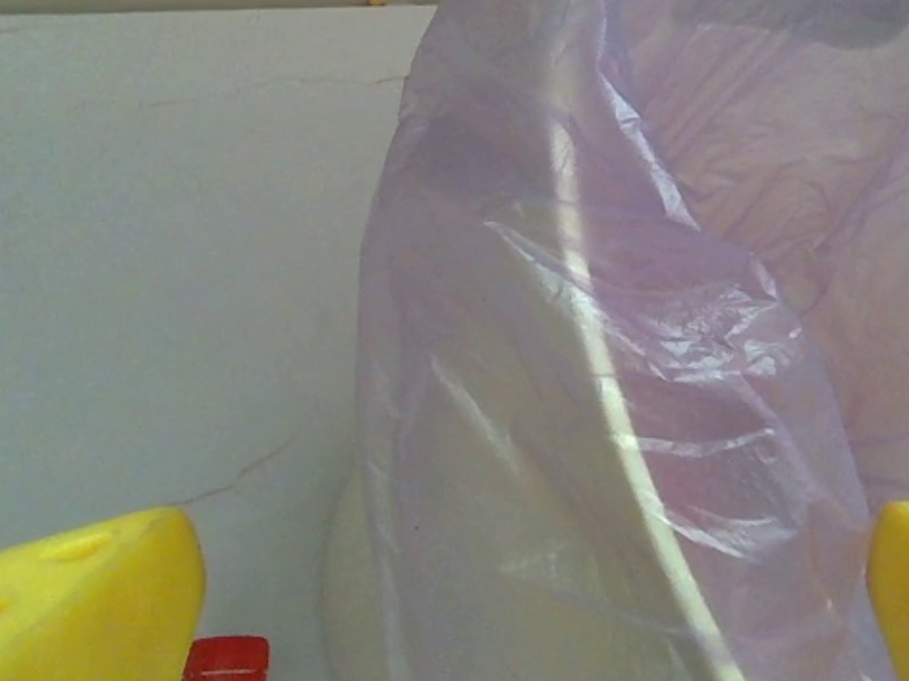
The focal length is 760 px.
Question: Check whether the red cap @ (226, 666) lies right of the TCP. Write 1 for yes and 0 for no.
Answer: 0

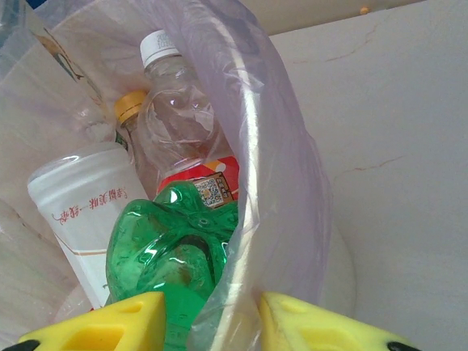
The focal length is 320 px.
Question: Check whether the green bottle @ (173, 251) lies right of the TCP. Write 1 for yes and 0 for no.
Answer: 0

